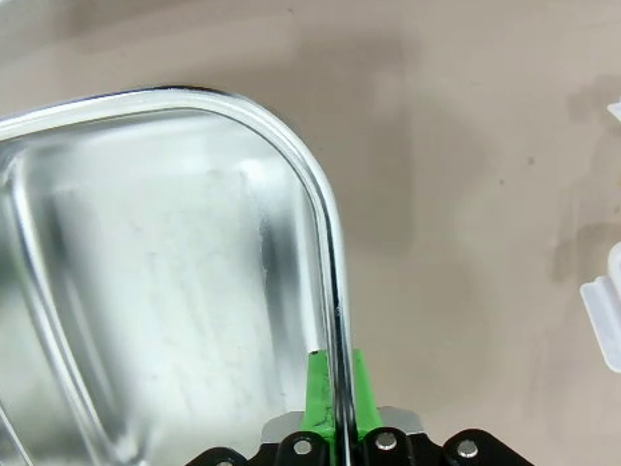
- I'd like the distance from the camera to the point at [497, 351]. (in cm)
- Roughly 36.0 cm
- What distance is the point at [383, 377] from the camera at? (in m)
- Roughly 0.376 m
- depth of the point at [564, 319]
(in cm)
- Roughly 34.7 cm
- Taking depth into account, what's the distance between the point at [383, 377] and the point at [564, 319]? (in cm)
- Roughly 15.4 cm
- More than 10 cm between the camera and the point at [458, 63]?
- Yes
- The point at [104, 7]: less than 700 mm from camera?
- Yes
